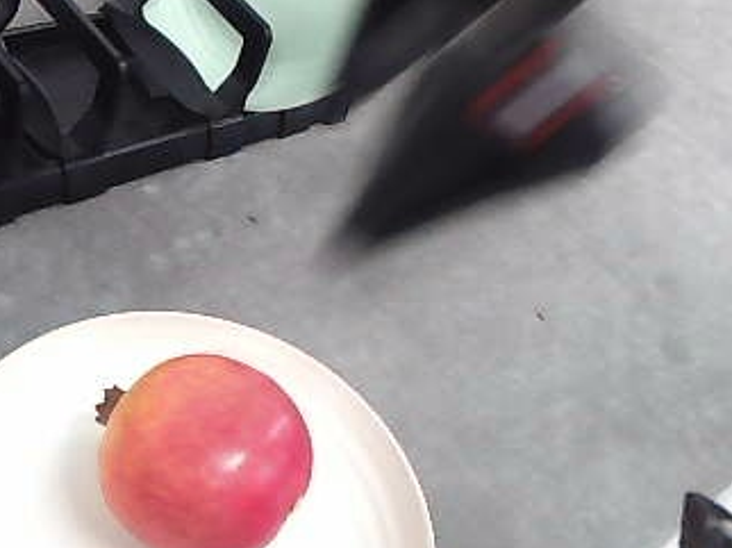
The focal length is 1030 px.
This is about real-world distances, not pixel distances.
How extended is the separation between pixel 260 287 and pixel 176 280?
0.044 metres

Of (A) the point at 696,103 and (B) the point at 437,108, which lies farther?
(A) the point at 696,103

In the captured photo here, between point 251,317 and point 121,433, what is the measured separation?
0.470ft

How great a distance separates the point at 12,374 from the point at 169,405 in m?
0.085

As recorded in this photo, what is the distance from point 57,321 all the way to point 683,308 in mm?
369

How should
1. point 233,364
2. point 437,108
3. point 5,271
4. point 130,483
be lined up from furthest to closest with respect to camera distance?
point 5,271, point 233,364, point 130,483, point 437,108

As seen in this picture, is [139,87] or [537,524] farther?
[139,87]

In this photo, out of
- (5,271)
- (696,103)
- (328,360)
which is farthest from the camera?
(696,103)

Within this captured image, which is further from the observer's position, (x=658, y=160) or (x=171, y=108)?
(x=658, y=160)

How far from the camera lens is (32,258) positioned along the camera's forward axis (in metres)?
0.491

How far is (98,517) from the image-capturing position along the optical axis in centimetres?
41.2

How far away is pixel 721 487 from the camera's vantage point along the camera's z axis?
543 millimetres

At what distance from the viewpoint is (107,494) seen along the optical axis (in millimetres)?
385

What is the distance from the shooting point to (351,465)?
1.510 ft

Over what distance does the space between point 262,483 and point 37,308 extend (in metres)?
0.160

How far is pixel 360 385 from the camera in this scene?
0.509 meters

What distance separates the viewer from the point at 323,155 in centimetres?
61.7

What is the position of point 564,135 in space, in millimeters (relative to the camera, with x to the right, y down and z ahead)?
(53, -37, 280)

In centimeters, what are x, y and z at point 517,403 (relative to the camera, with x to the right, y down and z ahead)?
(7.7, 6.7, 53.5)

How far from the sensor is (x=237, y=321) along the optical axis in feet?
1.672

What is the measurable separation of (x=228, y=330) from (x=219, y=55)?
196 mm

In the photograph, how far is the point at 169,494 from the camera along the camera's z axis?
1.214ft

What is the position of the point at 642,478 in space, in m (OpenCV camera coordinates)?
(0.139, 0.103, 0.530)
